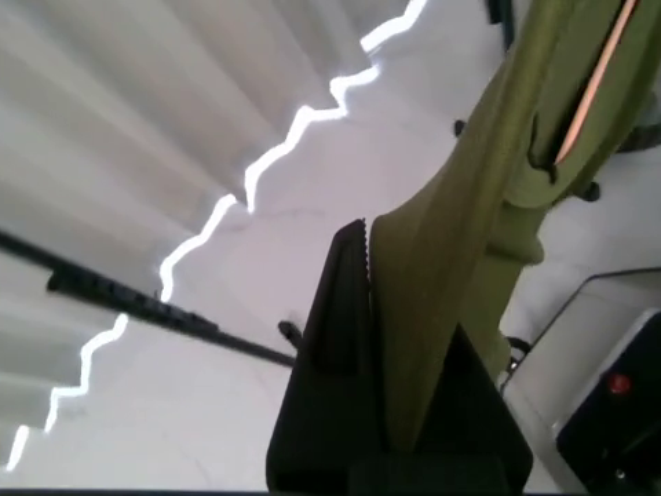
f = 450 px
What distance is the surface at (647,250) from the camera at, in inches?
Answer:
About 36.4 inches
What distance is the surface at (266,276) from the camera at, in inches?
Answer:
About 51.3 inches
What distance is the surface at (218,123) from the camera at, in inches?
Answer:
About 50.7 inches
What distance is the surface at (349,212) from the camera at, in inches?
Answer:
About 50.1 inches
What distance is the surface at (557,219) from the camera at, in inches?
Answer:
About 40.4 inches
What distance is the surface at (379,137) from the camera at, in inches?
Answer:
About 52.6 inches
